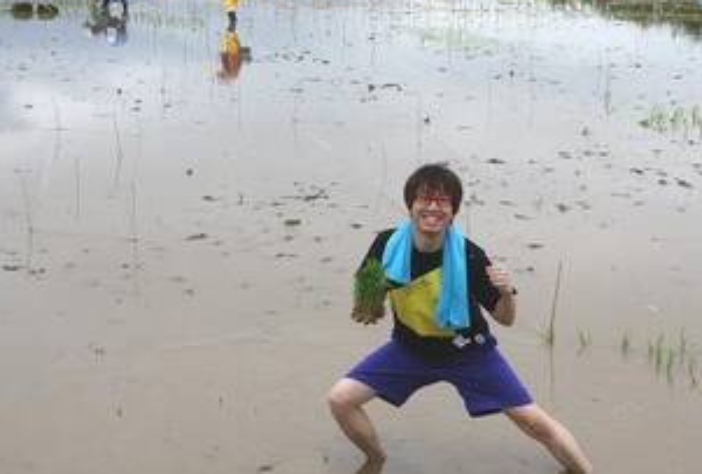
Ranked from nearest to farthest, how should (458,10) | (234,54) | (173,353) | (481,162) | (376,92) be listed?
(173,353)
(481,162)
(376,92)
(234,54)
(458,10)

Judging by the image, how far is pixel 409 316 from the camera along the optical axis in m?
5.39

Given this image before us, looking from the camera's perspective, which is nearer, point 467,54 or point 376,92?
point 376,92

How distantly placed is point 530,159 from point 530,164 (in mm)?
209

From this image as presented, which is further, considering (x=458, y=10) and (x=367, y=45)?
(x=458, y=10)

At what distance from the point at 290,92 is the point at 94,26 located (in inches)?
360

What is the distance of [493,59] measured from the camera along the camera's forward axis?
1879cm

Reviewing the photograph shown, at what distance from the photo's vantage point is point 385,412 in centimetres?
646

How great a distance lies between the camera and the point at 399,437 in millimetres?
6156

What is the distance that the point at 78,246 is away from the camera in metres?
9.08

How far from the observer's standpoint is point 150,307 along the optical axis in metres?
7.85

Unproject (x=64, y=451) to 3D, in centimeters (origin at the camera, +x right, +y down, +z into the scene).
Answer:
(-141, 105, 591)

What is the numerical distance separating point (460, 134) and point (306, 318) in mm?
5870

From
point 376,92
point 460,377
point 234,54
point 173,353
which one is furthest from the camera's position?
point 234,54

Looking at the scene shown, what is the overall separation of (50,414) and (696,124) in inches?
371

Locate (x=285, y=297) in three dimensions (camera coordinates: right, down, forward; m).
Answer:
(-0.44, 0.41, 8.02)

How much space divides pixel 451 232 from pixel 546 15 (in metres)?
21.6

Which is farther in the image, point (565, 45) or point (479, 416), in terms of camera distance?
point (565, 45)

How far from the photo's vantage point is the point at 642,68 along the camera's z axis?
17.9 meters

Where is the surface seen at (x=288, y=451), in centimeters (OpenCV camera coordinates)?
(-31, 107, 597)

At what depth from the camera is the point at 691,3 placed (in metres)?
28.6

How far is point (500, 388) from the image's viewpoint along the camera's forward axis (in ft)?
17.9

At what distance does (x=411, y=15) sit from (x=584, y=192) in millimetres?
15843
